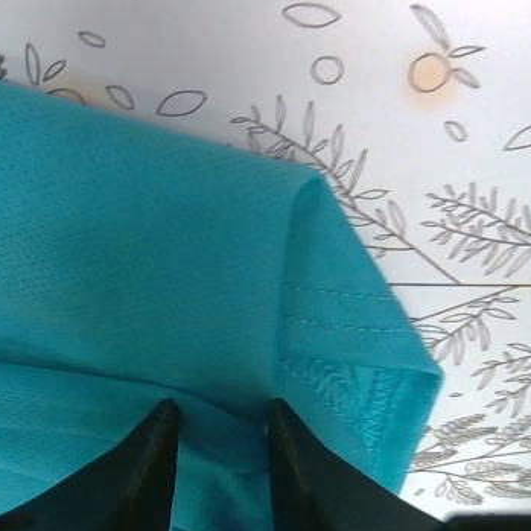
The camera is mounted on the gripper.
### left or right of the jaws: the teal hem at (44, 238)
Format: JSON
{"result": "left"}

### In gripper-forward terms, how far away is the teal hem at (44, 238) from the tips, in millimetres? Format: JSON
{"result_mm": 17}

